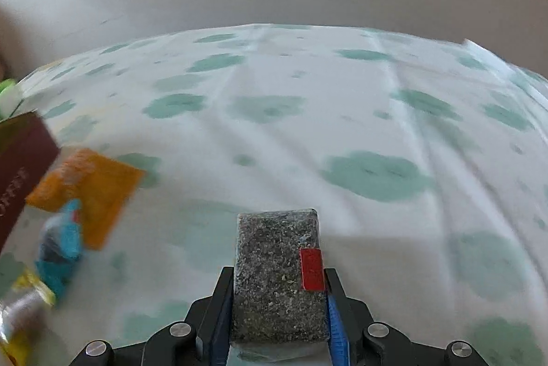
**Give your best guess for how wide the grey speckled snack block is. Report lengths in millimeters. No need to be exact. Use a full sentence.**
For the grey speckled snack block, the width is 34 mm.

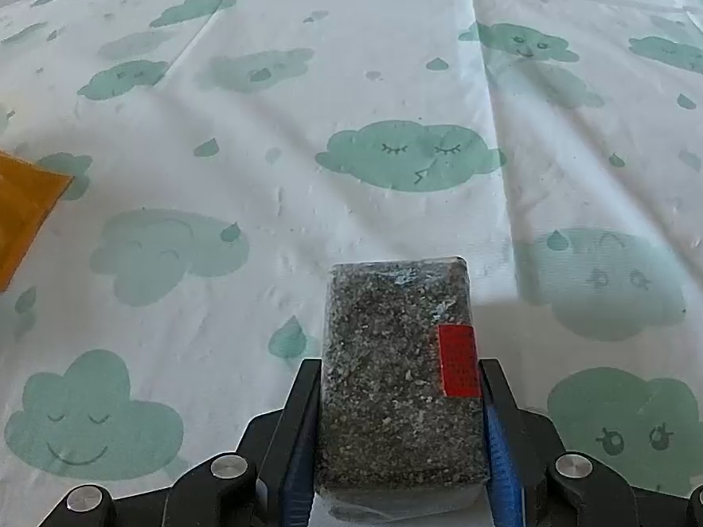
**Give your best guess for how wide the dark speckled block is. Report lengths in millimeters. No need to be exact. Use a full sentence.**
For the dark speckled block, the width is 35 mm.

